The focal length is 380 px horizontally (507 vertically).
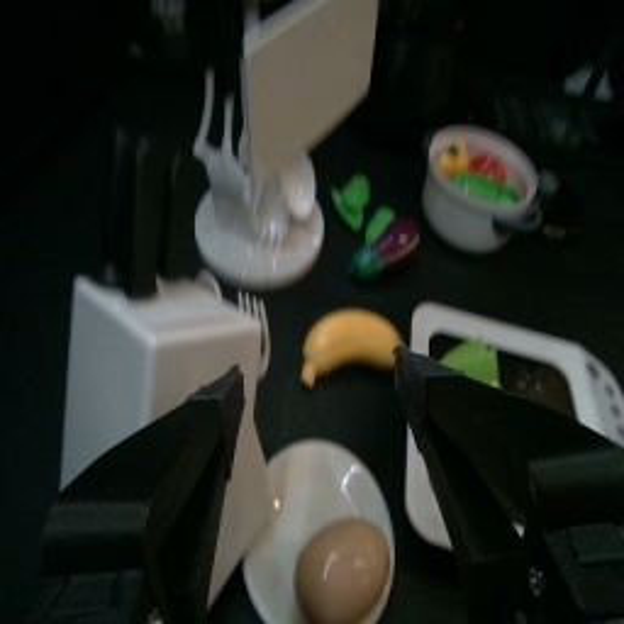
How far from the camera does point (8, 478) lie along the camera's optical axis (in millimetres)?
250

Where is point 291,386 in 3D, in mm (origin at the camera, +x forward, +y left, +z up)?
(311, 18, -44)

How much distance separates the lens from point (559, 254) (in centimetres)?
42.8

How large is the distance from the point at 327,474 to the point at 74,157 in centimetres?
41.0

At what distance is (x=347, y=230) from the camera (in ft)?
1.39

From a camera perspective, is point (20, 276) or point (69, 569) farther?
point (20, 276)

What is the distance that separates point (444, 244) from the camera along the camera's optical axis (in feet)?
1.39

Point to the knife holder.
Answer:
(166, 361)

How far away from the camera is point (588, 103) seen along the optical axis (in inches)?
21.22

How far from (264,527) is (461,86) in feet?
1.98

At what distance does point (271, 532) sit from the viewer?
24.0 cm

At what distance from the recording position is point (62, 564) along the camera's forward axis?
0.224ft

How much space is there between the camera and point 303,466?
26.5 centimetres

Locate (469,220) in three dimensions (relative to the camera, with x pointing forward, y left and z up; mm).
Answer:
(401, -164, 74)

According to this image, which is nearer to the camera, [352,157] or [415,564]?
[415,564]

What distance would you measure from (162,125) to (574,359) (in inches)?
19.64

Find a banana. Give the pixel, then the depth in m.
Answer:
(349, 342), 0.310 m

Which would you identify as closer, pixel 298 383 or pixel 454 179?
pixel 298 383
